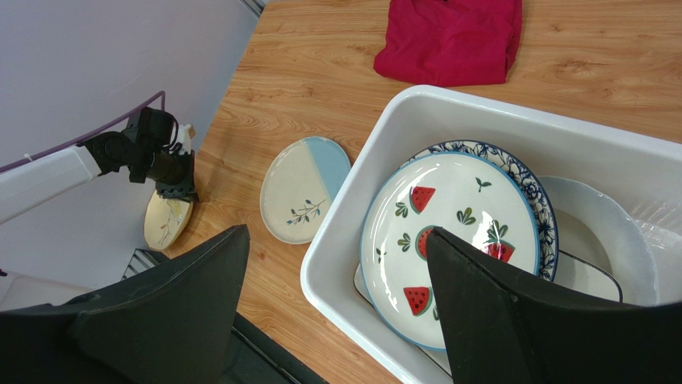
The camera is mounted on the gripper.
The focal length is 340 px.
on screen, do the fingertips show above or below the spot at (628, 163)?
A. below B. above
A.
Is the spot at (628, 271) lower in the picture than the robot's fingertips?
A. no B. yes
B.
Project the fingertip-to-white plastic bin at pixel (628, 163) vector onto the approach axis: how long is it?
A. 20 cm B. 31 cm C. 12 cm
C.
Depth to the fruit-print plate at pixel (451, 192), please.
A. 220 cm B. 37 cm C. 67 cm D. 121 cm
B.
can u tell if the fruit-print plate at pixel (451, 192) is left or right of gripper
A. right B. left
A.
